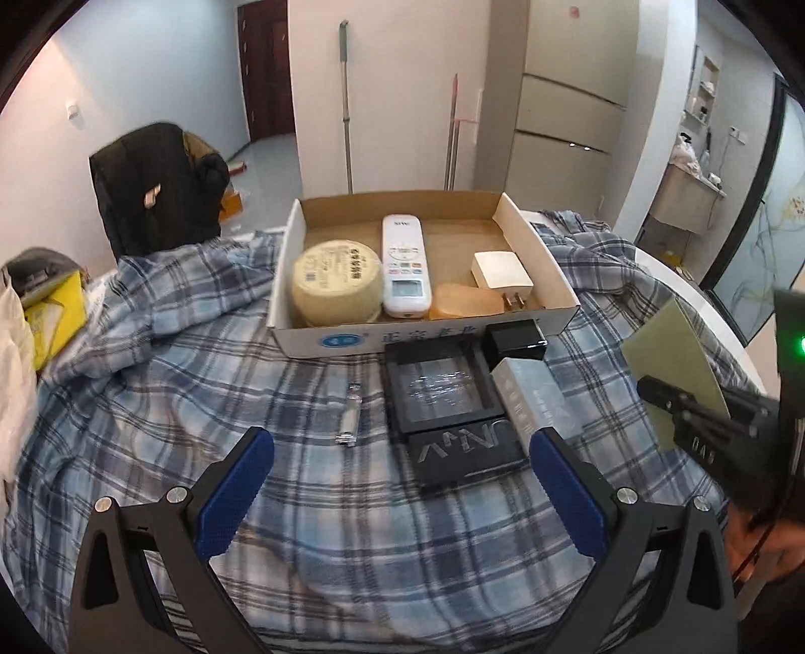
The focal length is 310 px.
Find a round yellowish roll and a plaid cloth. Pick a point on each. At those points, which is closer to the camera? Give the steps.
Round yellowish roll: pixel (336, 284), depth ≈ 21.0 cm
Plaid cloth: pixel (336, 559), depth ≈ 14.0 cm
Comparison: 14.0 < 21.0
Closer to the camera: plaid cloth
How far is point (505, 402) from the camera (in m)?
0.187
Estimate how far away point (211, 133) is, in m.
2.174
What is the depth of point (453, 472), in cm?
16.3
